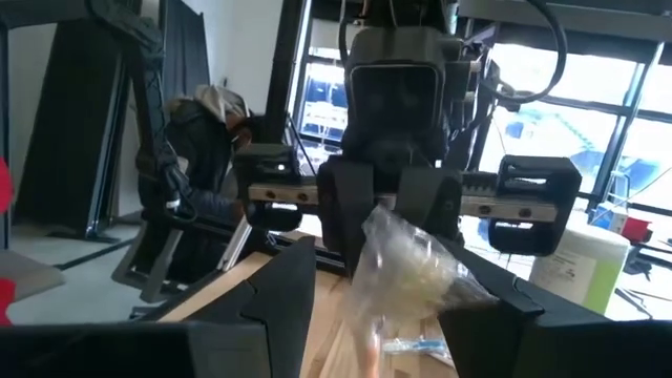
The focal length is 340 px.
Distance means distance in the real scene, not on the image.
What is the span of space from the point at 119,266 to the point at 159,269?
0.787 ft

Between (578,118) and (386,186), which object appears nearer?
(386,186)

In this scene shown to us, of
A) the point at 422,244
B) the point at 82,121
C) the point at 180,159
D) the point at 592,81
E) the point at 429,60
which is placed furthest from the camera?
the point at 592,81

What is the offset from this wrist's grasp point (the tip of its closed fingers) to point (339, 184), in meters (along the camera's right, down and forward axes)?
(-0.012, -0.021, 0.062)

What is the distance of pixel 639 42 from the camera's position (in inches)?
114.70

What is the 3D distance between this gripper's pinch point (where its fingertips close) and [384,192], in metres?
0.085

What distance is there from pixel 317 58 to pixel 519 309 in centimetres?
378.4

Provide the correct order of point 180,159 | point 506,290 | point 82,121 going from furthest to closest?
point 82,121 → point 180,159 → point 506,290

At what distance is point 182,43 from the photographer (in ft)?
8.522

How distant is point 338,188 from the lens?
0.171m

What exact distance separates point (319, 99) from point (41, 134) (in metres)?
2.335

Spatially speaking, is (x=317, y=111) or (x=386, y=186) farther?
(x=317, y=111)

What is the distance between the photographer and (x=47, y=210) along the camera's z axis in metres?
2.345

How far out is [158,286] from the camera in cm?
120.5

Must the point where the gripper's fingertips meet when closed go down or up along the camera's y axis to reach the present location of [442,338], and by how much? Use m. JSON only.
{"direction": "down", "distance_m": 0.219}

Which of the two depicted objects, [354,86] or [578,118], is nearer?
[354,86]

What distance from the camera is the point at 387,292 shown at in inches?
3.45

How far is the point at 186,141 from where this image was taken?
3.942 ft

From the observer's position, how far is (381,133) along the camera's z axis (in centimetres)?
19.4

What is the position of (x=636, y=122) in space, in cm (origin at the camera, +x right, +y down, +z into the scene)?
(266.6, -60.1, 304.4)

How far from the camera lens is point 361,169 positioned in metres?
0.174

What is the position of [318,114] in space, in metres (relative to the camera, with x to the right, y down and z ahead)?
(-0.257, -0.797, 3.675)

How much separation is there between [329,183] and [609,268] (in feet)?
1.621

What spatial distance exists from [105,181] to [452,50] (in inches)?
112.40

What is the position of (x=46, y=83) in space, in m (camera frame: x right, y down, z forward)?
(-2.009, -0.714, 2.279)

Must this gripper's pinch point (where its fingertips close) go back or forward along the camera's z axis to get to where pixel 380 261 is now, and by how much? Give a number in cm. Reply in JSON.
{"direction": "back", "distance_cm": 2.1}

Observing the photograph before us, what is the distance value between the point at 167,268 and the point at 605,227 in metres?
2.273
